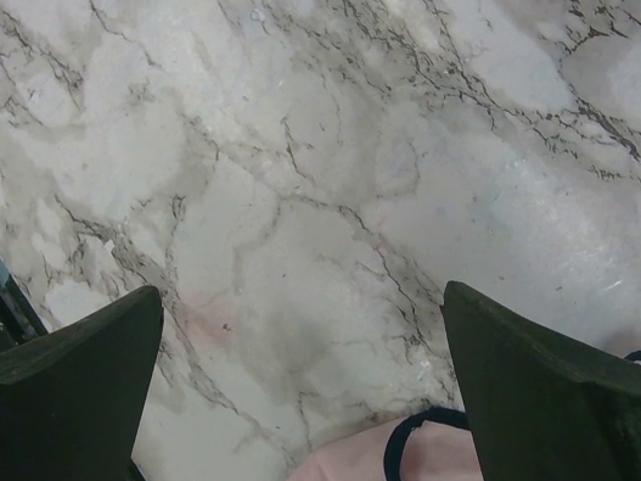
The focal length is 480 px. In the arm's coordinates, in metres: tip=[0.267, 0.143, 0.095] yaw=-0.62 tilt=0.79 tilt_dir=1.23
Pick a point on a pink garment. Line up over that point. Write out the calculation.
Pink garment: pixel (408, 469)
Where the gripper would land: (354, 253)
Gap right in the image ≈ 0.029 m
Gap up in the image ≈ -0.099 m
Image right, in the arm's axes = (cos(yaw), sin(yaw)) = (cos(-0.62), sin(-0.62)) = (0.814, -0.581)
Image up, in the arm's axes = (-sin(yaw), cos(yaw)) = (0.581, 0.814)
Move = gap right × image right + gap up × image up = 0.029 × (0.814, -0.581) + (-0.099) × (0.581, 0.814) = (-0.034, -0.097) m
Target = tip + move = (0.267, 0.143) + (-0.034, -0.097) = (0.233, 0.046) m
Distance to move = √((-0.034)² + (-0.097)²) = 0.103 m
Lined up before the move (within 0.02 m)? 0.103 ≥ 0.02, so no
